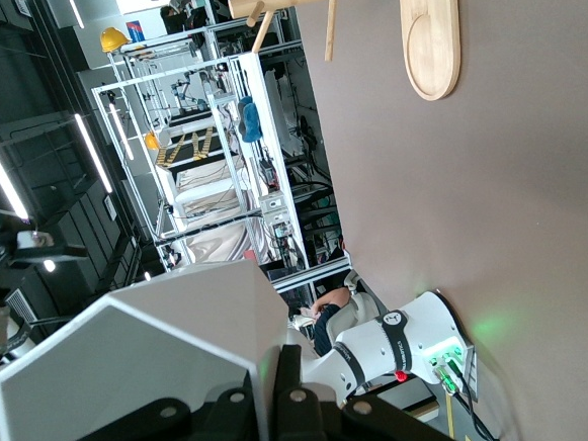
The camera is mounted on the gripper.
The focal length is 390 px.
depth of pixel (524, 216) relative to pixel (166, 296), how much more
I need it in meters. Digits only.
0.361
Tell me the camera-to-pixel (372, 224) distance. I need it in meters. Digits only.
1.067
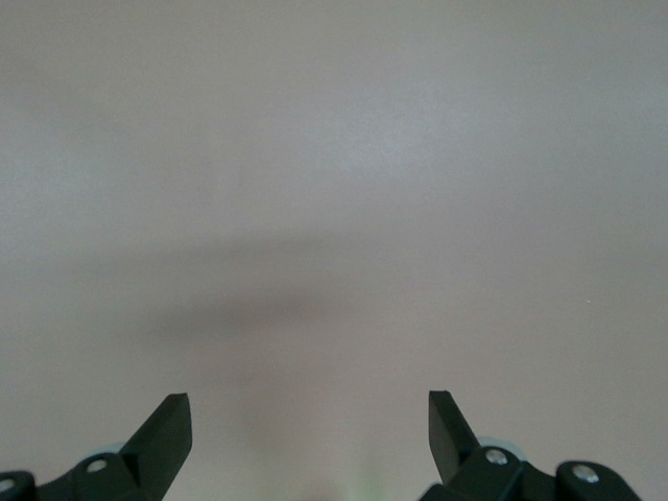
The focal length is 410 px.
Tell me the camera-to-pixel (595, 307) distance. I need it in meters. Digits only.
0.639
